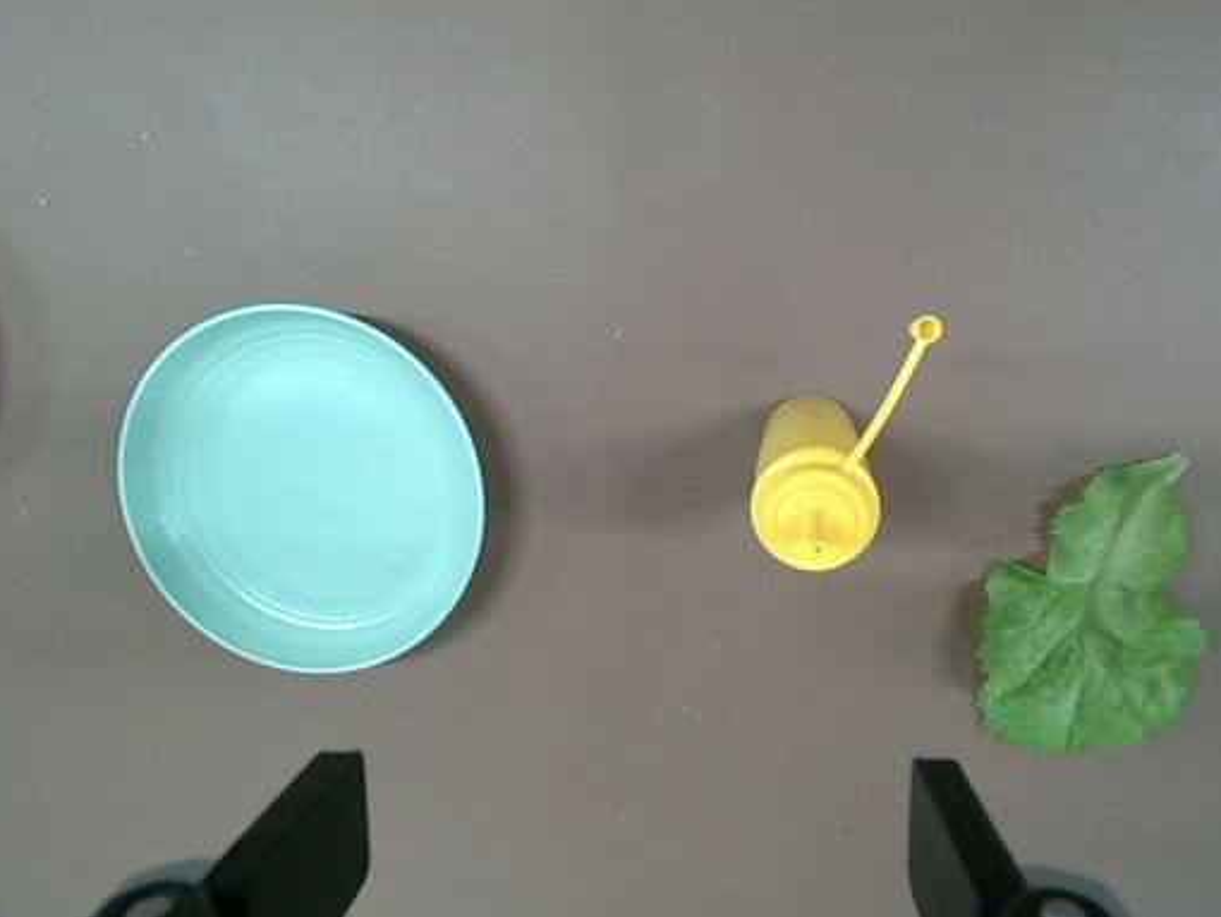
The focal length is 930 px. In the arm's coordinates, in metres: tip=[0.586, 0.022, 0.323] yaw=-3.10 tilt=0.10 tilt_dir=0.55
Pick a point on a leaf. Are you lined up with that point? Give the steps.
Leaf: at (1088, 652)
Spot straight below the gripper: (735, 454)
Offset right in the picture: about 0.184 m
Offset up in the picture: about -0.102 m
Picture right, in the arm's axes = (cos(yaw), sin(yaw)) = (cos(-3.10), sin(-3.10)) = (-0.999, -0.042)
Picture up, in the arm's axes = (-sin(yaw), cos(yaw)) = (0.042, -0.999)
Move = offset right * picture right + offset up * picture up = 0.184 * (-0.999, -0.042) + (-0.102) * (0.042, -0.999) = (-0.188, 0.094) m
Goal = tip + move = (0.586, 0.022) + (-0.188, 0.094) = (0.398, 0.116) m
Length of the move = sqrt((-0.188)^2 + 0.094^2) = 0.210 m
Lined up (within 0.02 m)? 0.210 >= 0.02, so no
